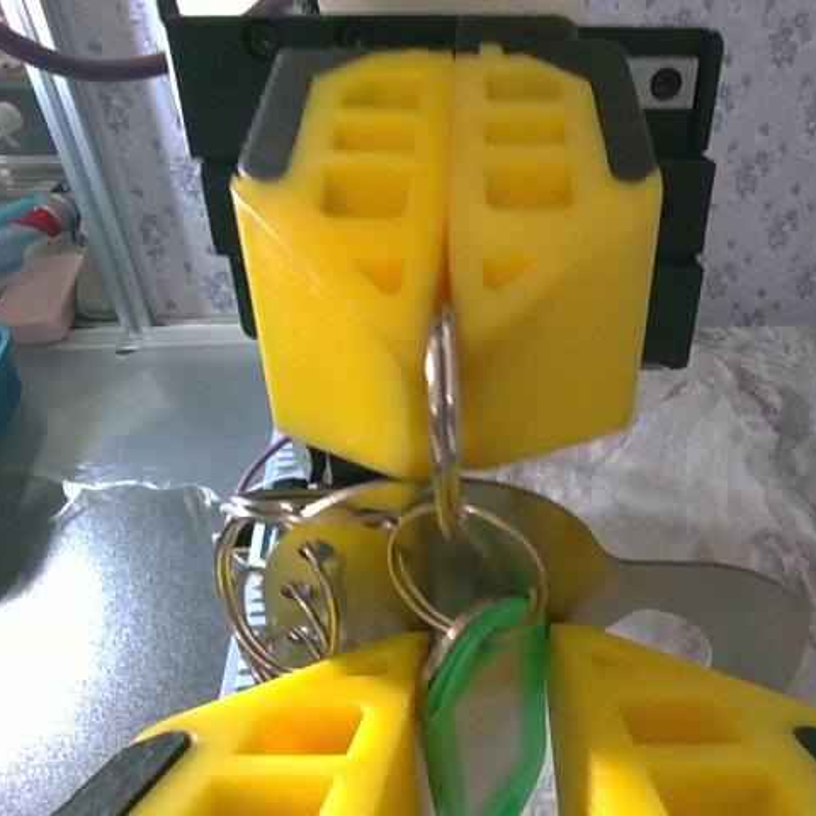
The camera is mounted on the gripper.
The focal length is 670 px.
How far must the arm move sideways so the gripper is aligned with the green plastic tag in centimetres?
0.1 centimetres left
